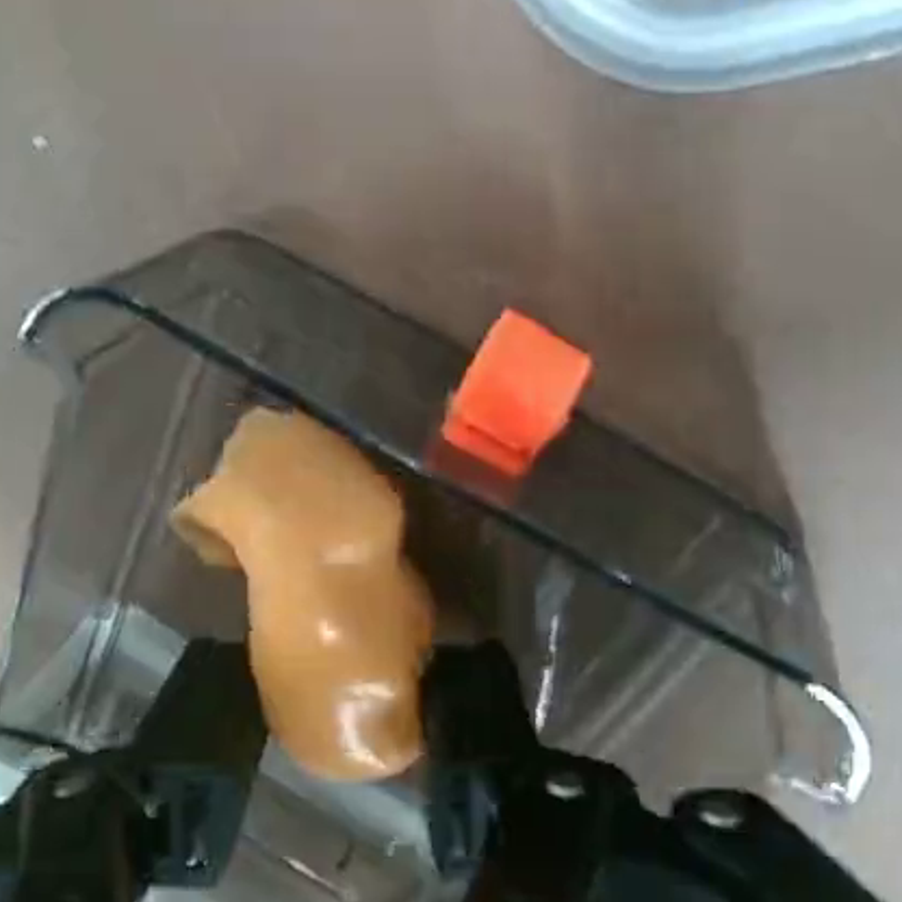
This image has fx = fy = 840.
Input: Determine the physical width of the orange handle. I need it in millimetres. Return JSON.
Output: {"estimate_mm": 16}
